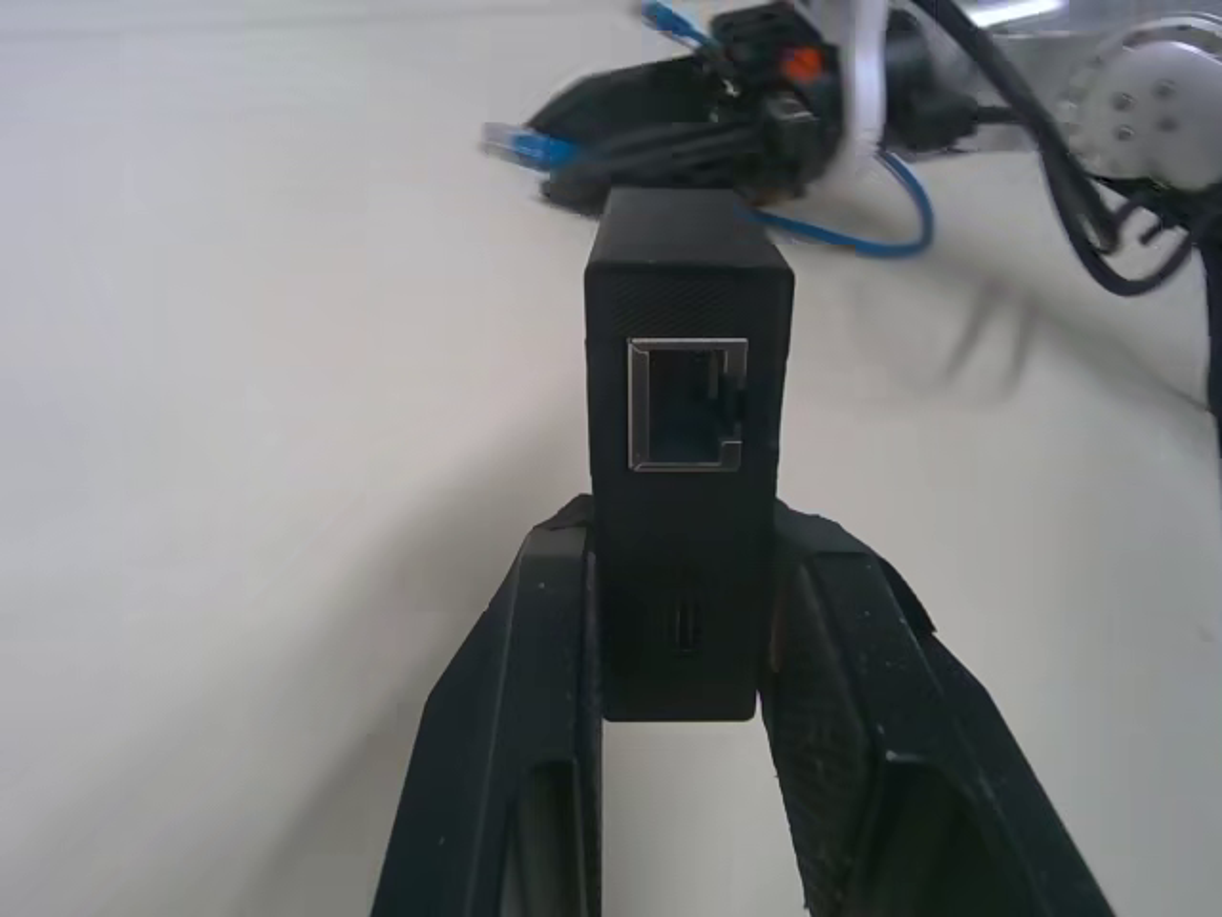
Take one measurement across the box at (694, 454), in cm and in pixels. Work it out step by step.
Real size ≈ 2.0 cm
Edges: (590, 454), (778, 454)
Size in pixels = 778 - 590 = 188 px
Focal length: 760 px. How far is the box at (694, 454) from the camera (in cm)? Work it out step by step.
Distance = focal length * real size / size in pixels = 760 * 2.0 / 188 = 8.1 cm
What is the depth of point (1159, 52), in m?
0.247
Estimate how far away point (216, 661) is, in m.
0.122
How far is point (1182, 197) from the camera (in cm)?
27.2
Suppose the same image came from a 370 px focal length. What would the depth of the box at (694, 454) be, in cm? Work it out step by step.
Distance = focal length * real size / size in pixels = 370 * 2.0 / 188 = 3.9 cm
